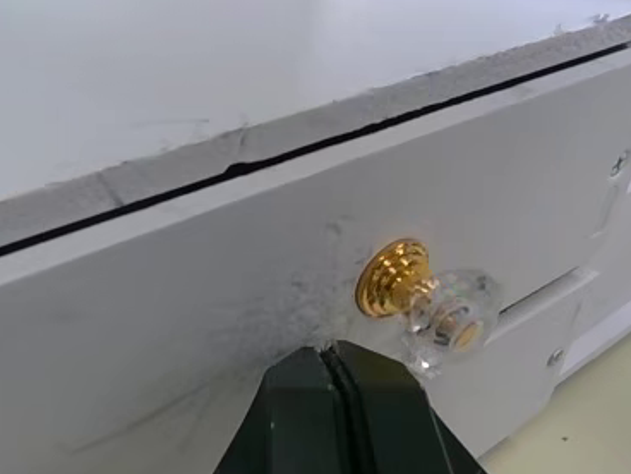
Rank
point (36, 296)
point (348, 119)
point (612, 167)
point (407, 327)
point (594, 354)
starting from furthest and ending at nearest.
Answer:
1. point (594, 354)
2. point (612, 167)
3. point (407, 327)
4. point (348, 119)
5. point (36, 296)

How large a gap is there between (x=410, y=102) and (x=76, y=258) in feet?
0.163

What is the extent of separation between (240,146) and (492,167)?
4.6cm

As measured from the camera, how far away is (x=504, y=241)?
4.76 inches

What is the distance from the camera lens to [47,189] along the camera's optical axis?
0.066m

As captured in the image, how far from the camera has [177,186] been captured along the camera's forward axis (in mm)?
76

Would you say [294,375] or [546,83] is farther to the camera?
[546,83]

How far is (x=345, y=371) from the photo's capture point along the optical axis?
89mm

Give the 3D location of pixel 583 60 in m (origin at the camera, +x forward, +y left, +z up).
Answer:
(0.127, -0.048, 0.031)

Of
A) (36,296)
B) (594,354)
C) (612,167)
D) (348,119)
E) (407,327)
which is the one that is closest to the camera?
(36,296)

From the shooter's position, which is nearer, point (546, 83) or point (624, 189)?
point (546, 83)

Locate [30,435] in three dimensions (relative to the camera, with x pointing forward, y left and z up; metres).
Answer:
(0.074, 0.033, -0.023)

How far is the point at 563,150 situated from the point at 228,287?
0.225ft

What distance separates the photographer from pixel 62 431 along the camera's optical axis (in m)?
0.077

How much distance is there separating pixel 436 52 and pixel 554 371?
0.386 feet

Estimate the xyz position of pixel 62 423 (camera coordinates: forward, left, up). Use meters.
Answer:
(0.076, 0.030, -0.022)

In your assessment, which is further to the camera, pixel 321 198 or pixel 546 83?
pixel 546 83

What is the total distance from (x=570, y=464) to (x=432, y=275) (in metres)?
0.107

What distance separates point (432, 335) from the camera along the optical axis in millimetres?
112

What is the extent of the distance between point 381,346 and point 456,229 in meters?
0.022

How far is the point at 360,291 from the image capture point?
0.100 meters

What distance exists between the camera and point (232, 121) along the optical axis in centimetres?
8.0

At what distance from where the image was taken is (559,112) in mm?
116
